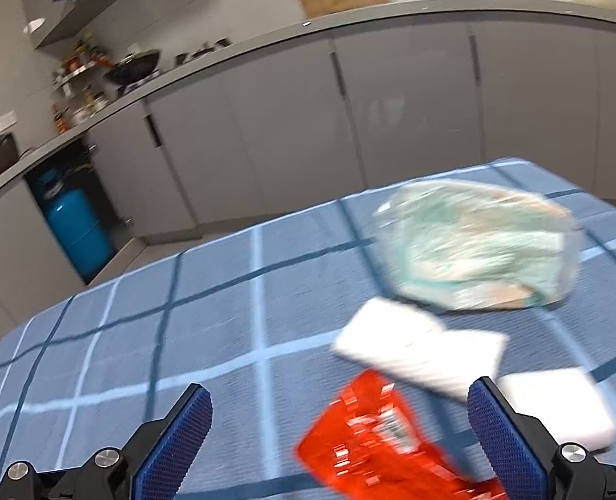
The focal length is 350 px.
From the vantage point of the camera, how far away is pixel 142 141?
1.384 metres

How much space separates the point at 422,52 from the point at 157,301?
988 millimetres

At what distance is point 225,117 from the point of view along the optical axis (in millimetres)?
1230

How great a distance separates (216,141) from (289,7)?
0.776 meters

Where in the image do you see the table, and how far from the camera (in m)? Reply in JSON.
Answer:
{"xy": [111, 361], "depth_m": 0.302}

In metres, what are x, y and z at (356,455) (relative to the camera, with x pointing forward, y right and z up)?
(0.161, 0.024, -0.107)

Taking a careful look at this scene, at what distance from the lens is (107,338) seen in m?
0.336

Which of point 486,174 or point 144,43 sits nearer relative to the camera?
point 486,174

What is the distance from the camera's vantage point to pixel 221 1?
143.1cm

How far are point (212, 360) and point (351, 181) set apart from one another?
106.3cm

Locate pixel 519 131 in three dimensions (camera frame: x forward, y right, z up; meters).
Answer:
(0.940, 0.661, 0.402)

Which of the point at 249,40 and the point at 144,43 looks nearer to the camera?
the point at 249,40

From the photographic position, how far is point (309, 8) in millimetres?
1240

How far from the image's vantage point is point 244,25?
1.487m

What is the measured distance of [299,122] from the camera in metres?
1.168

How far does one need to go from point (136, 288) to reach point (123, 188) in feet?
4.663

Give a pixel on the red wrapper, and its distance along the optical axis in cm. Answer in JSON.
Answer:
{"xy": [397, 462], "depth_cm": 14.6}

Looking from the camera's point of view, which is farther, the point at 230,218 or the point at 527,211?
the point at 230,218

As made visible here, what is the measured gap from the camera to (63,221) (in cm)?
142.5
